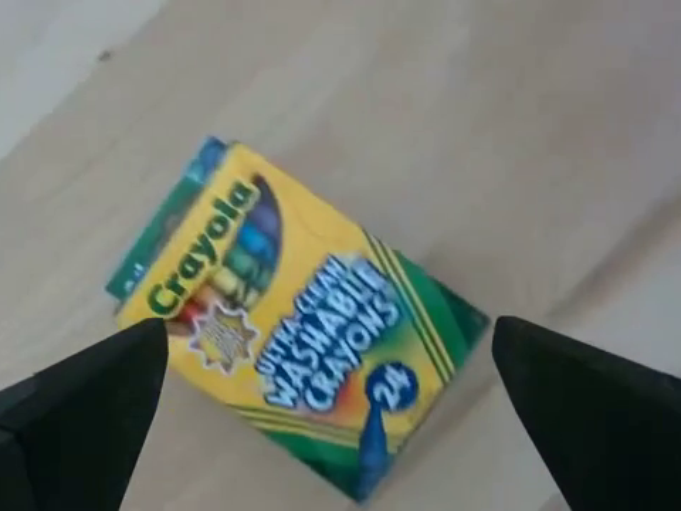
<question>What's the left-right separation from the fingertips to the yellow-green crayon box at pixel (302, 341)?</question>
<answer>0.7 centimetres to the left</answer>
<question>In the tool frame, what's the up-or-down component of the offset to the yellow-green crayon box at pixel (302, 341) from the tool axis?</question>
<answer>1.9 centimetres down</answer>
